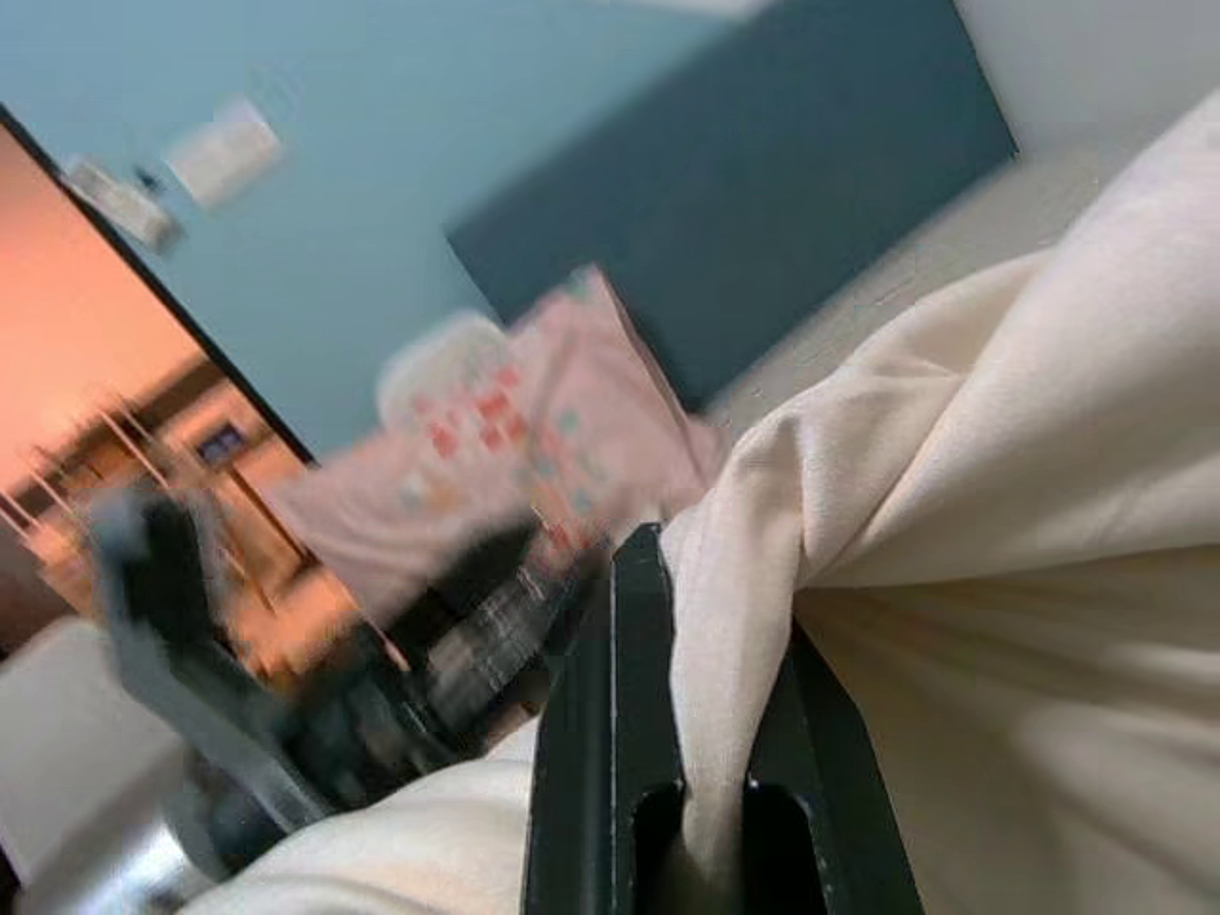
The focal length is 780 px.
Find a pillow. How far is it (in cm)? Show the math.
Location: (569, 429)
Edge pixels: (349, 587), (658, 370)
Apparent size = √((658 − 349)² + (587 − 370)²) = 378 px
Physical size ≈ 57.8 cm
Depth = focal length × physical size / apparent size = 780 × 57.8 / 378 = 119.3 cm
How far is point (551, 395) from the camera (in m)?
1.096
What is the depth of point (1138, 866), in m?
0.100
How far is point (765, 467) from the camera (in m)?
0.080
